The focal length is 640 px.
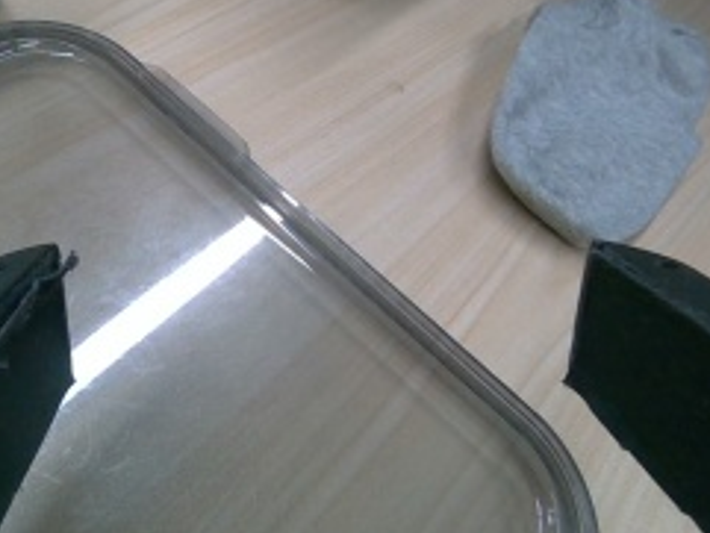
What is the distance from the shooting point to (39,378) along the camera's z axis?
8.0 cm

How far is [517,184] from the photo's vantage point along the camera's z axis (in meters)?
0.204

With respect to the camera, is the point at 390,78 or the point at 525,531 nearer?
the point at 525,531

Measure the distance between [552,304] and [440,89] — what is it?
0.279 feet

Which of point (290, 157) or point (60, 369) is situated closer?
point (60, 369)

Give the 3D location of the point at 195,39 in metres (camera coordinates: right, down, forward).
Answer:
(-0.052, -0.074, 0.200)

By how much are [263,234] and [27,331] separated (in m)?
0.095

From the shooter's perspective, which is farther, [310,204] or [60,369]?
[310,204]

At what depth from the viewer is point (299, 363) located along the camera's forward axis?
6.02 inches

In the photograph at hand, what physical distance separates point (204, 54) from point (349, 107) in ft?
0.163

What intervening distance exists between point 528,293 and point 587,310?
0.310 feet

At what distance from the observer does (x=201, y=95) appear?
188 mm

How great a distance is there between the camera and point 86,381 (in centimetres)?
13.2

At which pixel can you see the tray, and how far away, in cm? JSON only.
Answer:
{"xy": [402, 310], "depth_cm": 17.0}

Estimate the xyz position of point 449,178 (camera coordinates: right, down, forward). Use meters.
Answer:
(0.029, -0.028, 0.205)

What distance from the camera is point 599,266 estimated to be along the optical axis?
9.5 cm

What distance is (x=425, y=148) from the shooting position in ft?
0.685

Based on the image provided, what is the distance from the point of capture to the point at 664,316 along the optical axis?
0.084 meters
